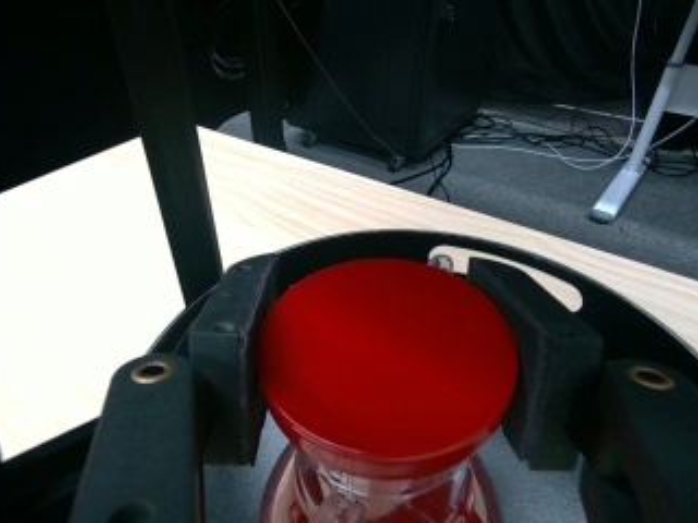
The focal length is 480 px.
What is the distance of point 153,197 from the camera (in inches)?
15.80

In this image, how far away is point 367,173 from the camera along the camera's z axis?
1727 millimetres

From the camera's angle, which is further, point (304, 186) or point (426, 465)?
point (304, 186)

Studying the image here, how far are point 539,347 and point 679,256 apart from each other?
158.9 centimetres

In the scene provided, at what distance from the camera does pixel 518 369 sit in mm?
74

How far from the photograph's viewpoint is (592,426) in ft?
0.233

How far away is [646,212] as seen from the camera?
1558 mm

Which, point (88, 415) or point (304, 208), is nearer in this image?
point (88, 415)

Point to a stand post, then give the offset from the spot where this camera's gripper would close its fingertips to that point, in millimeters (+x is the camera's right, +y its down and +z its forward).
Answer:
(173, 140), offset (-73, -54, 71)

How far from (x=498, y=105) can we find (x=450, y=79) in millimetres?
463

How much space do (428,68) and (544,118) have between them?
0.725 meters

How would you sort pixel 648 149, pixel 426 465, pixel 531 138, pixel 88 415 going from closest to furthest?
pixel 426 465, pixel 88 415, pixel 648 149, pixel 531 138

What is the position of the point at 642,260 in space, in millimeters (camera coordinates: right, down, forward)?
(825, -3, 1365)

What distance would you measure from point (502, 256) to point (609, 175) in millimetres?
1725

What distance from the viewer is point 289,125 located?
77.85 inches

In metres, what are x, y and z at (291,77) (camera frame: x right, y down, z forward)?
(-0.212, -0.674, 1.722)

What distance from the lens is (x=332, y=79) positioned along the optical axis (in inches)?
65.40

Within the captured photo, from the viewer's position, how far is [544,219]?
153.1cm

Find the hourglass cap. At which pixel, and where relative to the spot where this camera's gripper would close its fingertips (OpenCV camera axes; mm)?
[389, 354], offset (2, 8, -39)
